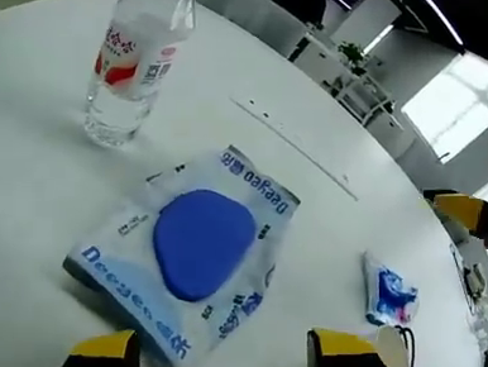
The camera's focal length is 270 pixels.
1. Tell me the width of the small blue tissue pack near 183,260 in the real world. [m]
It's about 0.14 m across.
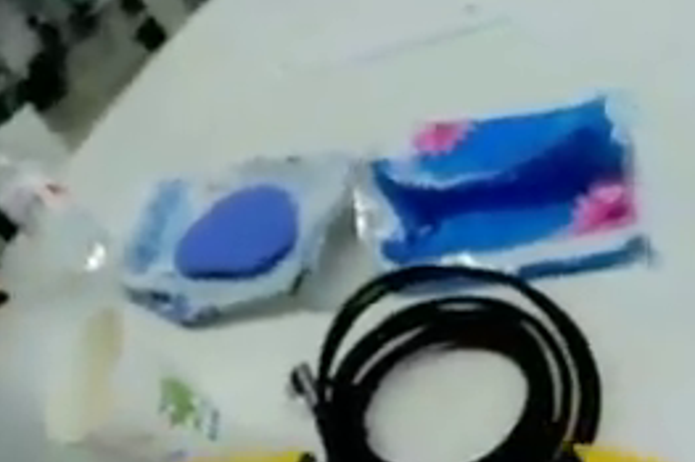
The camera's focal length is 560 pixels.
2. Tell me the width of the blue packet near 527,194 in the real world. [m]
It's about 0.14 m across.
